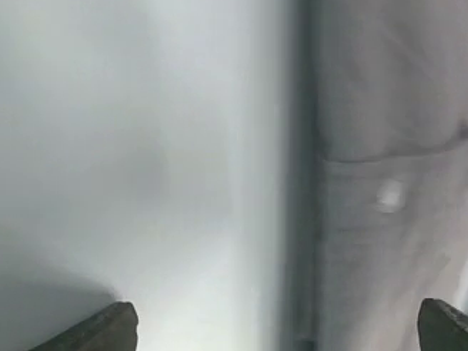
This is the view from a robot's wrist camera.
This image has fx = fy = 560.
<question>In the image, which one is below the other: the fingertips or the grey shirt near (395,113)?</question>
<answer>The fingertips.</answer>
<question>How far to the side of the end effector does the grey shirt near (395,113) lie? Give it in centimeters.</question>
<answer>Right: 4.4 cm.</answer>
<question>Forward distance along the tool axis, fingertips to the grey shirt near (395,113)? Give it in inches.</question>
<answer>About 3.1 in.</answer>
